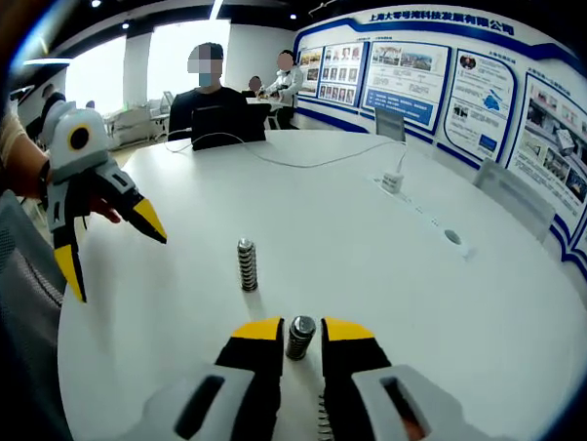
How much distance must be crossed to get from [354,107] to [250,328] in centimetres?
310.0

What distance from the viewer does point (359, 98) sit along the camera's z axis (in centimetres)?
240.5

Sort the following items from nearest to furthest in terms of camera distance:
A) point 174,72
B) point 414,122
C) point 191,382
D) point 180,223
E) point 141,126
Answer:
point 191,382, point 180,223, point 414,122, point 174,72, point 141,126

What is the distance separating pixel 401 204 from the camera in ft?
1.18

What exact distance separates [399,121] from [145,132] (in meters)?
4.39

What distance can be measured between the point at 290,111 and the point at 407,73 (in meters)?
1.47

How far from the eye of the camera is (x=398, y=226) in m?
0.29

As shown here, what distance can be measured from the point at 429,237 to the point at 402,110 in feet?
7.54

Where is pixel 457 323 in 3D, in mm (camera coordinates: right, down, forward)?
(183, 116, 154)

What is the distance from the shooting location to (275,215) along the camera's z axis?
0.29 metres

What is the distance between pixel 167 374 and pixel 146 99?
4709 millimetres

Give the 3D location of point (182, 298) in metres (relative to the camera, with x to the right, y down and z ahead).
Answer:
(-0.106, 0.073, 0.166)

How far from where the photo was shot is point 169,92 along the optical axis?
1.65 m

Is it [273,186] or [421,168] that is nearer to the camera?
[273,186]

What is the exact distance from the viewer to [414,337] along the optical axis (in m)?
0.15

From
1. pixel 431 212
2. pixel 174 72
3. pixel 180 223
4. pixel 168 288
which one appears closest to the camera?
pixel 168 288

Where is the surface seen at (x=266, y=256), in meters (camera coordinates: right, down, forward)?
(-0.030, 0.039, 0.224)

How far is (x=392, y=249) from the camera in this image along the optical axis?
251 mm

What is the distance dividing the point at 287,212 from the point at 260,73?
14.939 ft

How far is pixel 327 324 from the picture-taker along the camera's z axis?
98 millimetres

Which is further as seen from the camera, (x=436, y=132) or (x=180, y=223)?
(x=436, y=132)

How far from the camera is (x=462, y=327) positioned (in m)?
0.15
